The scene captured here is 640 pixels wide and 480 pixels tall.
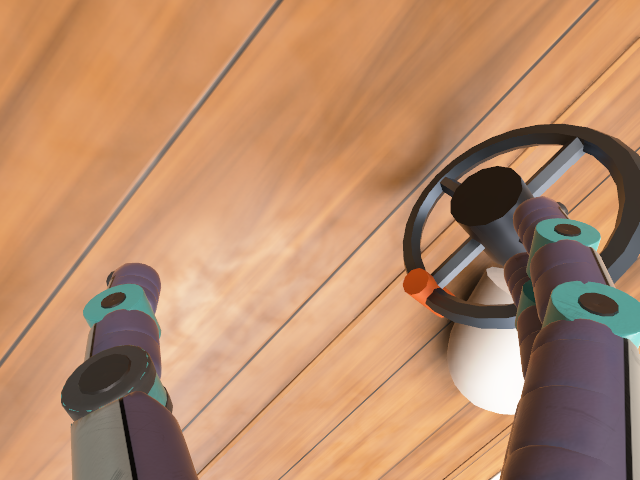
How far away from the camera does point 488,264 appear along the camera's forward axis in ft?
1.04

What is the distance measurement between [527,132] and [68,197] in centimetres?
25.0

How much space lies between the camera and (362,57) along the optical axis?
0.655 ft

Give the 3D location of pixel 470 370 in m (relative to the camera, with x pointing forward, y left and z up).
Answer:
(0.302, -0.125, -0.108)

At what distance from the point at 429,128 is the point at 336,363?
208 millimetres

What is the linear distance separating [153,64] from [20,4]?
2.02 inches

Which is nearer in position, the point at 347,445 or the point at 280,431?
the point at 280,431

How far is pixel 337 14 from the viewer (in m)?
0.19

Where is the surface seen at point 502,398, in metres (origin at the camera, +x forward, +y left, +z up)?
(0.307, -0.154, -0.133)

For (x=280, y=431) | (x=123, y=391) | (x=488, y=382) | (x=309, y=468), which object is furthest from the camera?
(x=309, y=468)

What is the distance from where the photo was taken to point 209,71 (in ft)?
0.59

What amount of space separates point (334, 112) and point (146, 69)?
98mm

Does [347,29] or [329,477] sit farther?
[329,477]

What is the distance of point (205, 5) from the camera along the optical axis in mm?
168

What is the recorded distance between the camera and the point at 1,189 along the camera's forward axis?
179 mm

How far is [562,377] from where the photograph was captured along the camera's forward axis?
5.5 centimetres

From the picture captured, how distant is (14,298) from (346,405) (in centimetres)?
28.1

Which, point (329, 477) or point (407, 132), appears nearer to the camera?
point (407, 132)

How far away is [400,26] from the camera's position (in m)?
0.20

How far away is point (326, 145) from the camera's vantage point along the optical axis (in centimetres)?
21.8

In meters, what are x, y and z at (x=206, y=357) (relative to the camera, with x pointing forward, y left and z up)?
(0.273, 0.085, -0.088)

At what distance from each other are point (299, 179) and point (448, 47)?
0.12 metres

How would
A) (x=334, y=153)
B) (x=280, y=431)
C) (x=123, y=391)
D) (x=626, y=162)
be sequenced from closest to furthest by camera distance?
(x=123, y=391), (x=626, y=162), (x=334, y=153), (x=280, y=431)
